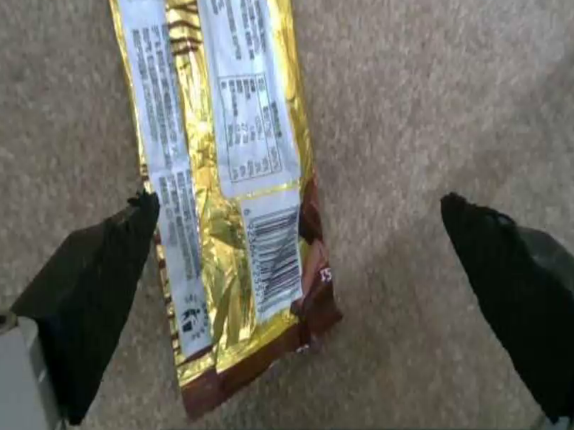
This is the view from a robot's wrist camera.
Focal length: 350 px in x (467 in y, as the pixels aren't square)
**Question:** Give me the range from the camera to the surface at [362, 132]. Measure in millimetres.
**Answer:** The depth is 186 millimetres.

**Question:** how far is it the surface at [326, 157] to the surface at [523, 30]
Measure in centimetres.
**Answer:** Just about 16.5 centimetres.

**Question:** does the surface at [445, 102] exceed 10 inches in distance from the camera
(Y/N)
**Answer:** N.

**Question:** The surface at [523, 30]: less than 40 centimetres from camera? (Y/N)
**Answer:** Y.

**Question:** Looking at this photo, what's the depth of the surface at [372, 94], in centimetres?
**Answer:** 18.8 centimetres, roughly.

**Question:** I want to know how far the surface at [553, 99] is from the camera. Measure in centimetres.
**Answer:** Close to 25.1 centimetres.

